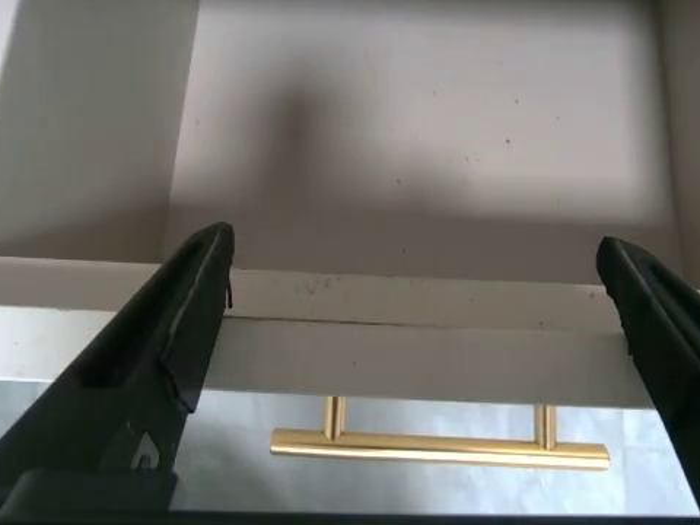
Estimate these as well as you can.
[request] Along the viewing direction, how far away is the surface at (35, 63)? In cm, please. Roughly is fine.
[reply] The surface at (35, 63) sits about 20 cm away.
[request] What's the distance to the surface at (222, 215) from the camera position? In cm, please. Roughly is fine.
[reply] Somewhere near 30 cm.
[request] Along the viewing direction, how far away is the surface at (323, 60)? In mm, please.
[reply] Depth: 327 mm.
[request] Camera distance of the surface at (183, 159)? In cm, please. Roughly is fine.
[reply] 31 cm, roughly.
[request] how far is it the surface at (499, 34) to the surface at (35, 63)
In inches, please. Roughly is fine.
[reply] About 11 in, straight-line.
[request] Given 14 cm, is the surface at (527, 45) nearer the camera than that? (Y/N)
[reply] N
